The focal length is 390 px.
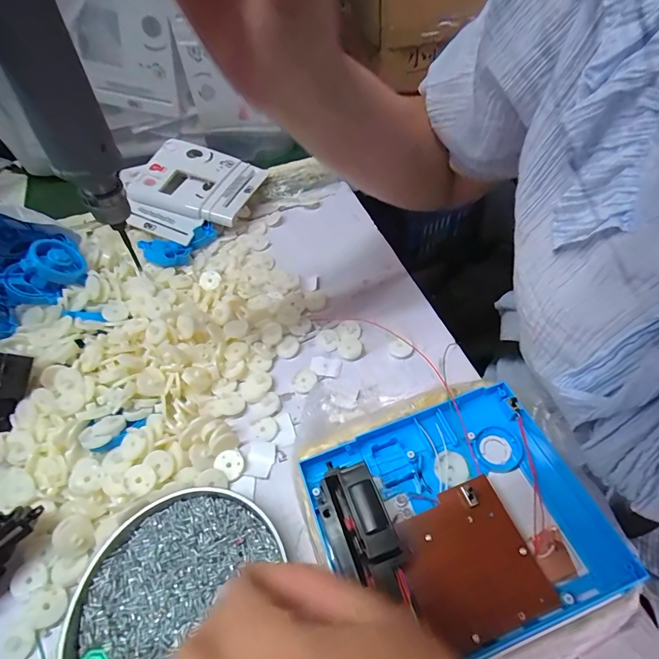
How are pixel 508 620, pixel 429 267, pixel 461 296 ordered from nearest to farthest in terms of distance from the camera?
pixel 508 620, pixel 461 296, pixel 429 267

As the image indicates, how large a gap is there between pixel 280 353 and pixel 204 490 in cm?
13.8

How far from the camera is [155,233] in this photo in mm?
459

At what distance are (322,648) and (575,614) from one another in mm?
165

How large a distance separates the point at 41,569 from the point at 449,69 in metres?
0.466

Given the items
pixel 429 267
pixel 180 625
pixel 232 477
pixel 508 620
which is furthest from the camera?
pixel 429 267

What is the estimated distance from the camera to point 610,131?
19.3 centimetres

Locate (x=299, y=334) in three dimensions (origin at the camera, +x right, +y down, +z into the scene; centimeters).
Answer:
(-3.0, 0.5, 38.1)

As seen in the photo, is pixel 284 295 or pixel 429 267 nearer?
pixel 284 295

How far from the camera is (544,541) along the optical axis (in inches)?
9.21

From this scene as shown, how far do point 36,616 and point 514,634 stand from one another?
29.4 cm

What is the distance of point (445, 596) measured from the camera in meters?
0.217

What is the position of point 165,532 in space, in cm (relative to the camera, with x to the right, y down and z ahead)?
(-11.5, 14.2, 26.8)

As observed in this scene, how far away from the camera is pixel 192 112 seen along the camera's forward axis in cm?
54.4

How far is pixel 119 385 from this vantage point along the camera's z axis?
1.052 ft

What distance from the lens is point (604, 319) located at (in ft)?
0.656

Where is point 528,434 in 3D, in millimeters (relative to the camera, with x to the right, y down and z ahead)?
(140, 73, 271)

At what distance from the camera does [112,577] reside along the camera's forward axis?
25.4cm

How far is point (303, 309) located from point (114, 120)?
0.399 m

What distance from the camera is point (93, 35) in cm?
45.5

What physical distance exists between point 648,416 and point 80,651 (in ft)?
1.122

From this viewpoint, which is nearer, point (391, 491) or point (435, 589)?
point (435, 589)

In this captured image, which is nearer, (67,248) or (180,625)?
(180,625)
